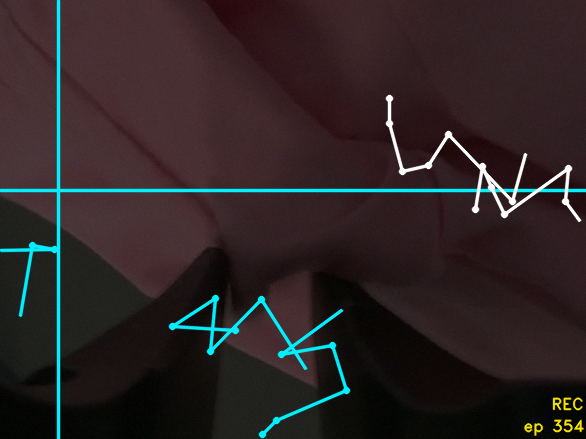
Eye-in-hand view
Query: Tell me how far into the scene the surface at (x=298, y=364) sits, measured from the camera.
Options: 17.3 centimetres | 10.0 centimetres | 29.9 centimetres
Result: 17.3 centimetres
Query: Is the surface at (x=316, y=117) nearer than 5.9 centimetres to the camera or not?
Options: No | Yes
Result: No
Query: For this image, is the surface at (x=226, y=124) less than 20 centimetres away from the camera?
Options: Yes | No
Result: Yes
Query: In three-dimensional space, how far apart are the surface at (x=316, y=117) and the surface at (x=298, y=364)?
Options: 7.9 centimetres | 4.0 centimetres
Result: 7.9 centimetres
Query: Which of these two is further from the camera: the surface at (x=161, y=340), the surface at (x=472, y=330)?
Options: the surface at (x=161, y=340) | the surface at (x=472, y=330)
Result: the surface at (x=472, y=330)
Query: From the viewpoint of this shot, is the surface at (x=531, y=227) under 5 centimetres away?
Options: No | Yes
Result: No
